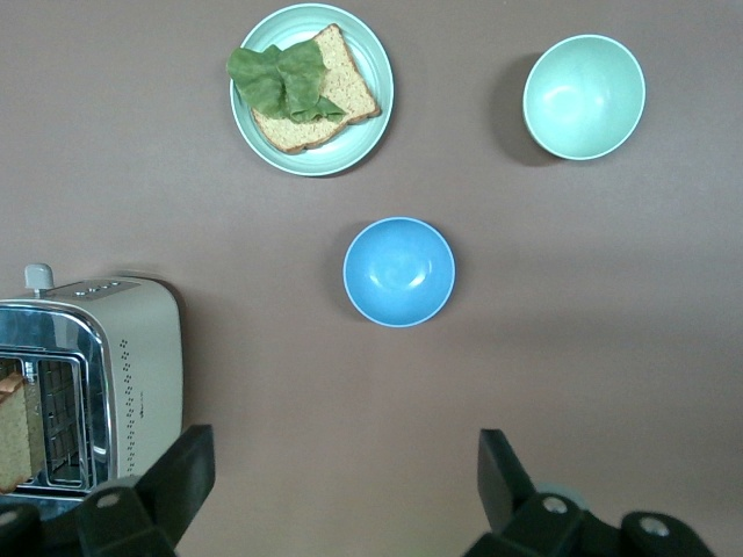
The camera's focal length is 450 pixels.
the blue bowl at (398, 266) lateral offset from the gripper axis ... 4.0 cm to the right.
fingers-to-blue bowl at (398, 266) vertical offset, gripper frame ... 4.7 cm up.
end effector to the blue bowl at (398, 266) axial ... 43.2 cm.
